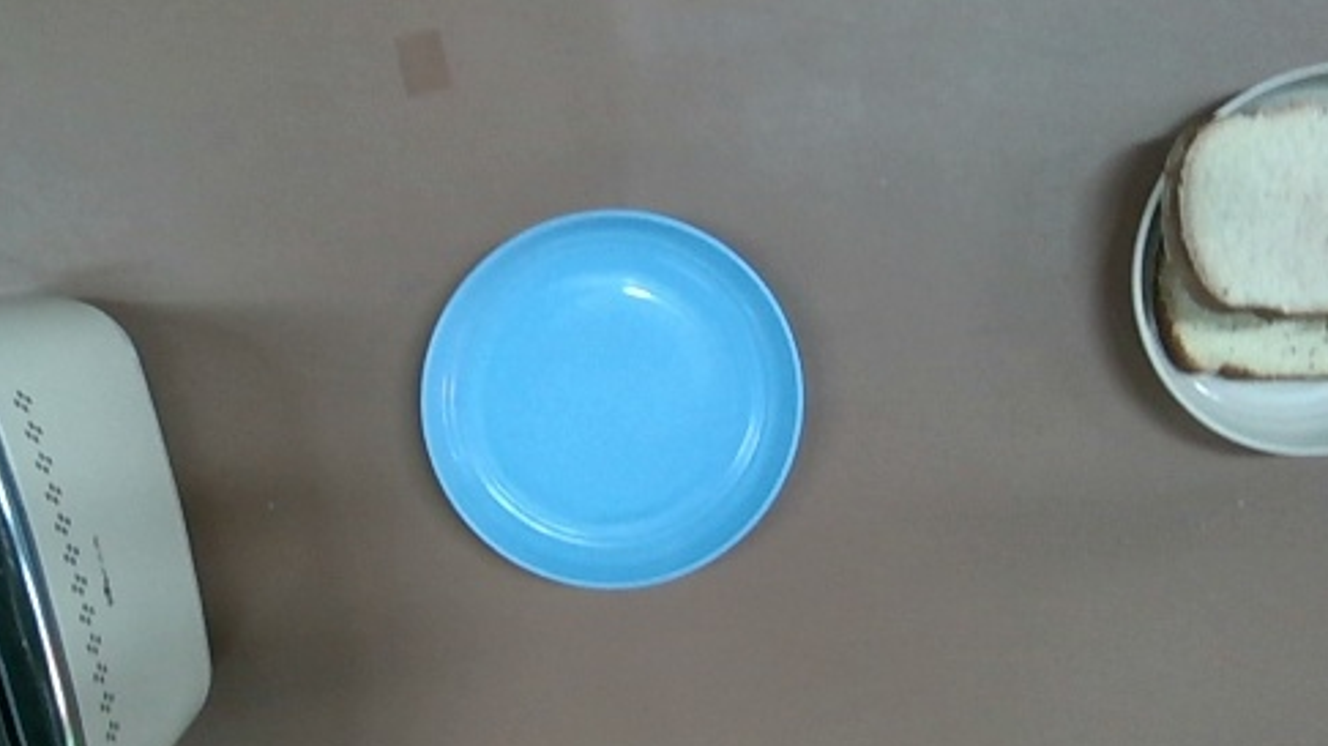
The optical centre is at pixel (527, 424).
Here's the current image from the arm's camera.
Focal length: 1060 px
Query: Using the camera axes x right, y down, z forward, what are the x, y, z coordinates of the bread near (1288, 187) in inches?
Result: (15.3, -4.8, 21.1)
